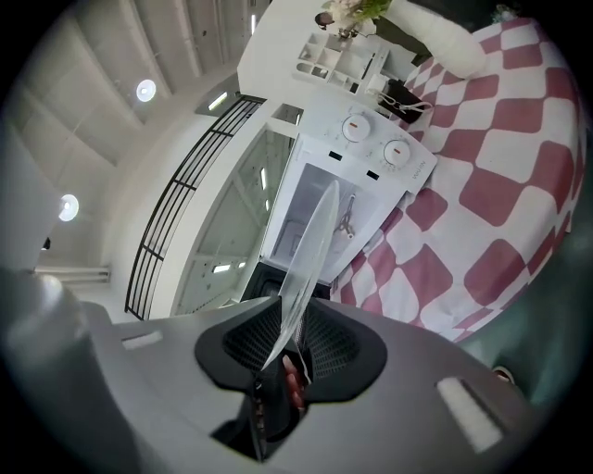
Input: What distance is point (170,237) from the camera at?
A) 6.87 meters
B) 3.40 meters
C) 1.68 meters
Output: C
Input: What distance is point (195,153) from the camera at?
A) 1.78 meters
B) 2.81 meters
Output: A
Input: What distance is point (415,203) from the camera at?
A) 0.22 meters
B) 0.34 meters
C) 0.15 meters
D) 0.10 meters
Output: A
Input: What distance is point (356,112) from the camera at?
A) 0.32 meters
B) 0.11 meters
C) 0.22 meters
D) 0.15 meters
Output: D
